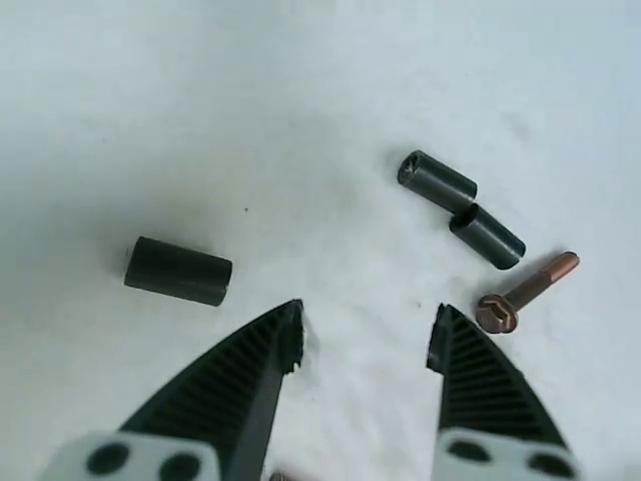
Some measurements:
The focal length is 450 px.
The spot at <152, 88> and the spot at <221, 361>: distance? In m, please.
0.115
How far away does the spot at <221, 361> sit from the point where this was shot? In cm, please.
10.2
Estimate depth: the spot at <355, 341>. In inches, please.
7.5
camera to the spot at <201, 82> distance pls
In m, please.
0.177
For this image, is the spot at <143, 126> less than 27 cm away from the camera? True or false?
True
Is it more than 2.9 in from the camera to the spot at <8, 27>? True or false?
True
